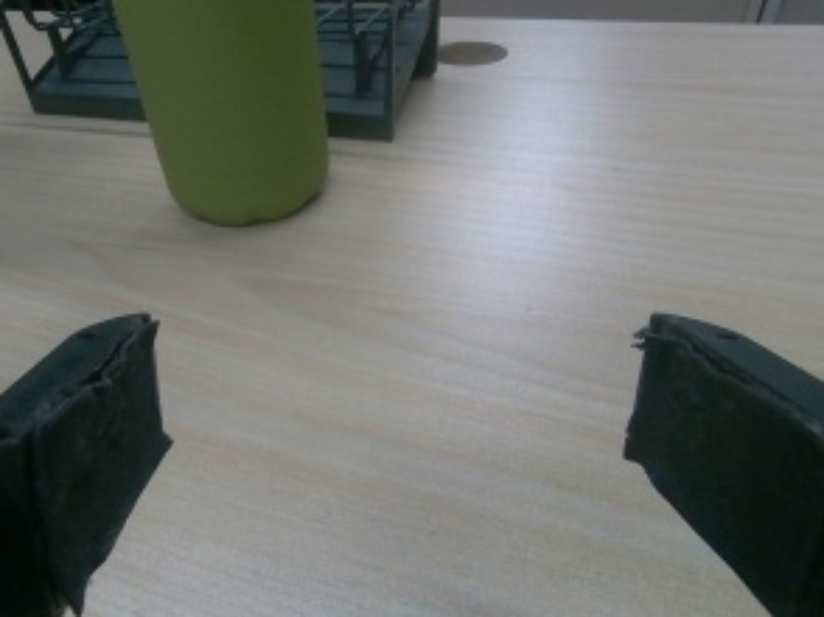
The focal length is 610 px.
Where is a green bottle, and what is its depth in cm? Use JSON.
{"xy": [217, 21], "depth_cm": 19.7}
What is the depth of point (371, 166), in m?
0.282
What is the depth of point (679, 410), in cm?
8.6
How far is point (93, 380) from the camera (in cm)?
7.5
